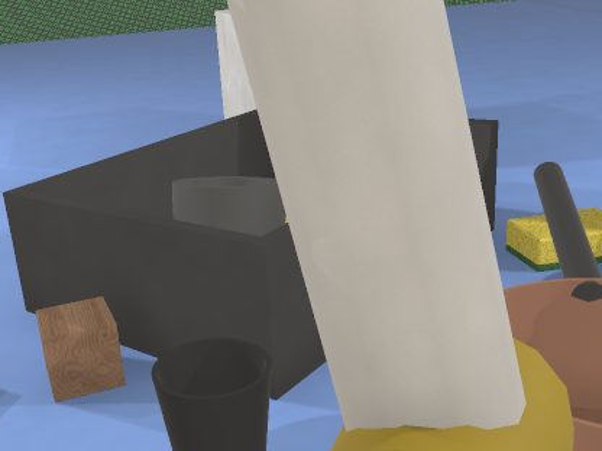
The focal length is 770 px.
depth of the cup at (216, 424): 41 centimetres.
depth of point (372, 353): 23 centimetres.
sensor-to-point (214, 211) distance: 68 centimetres.
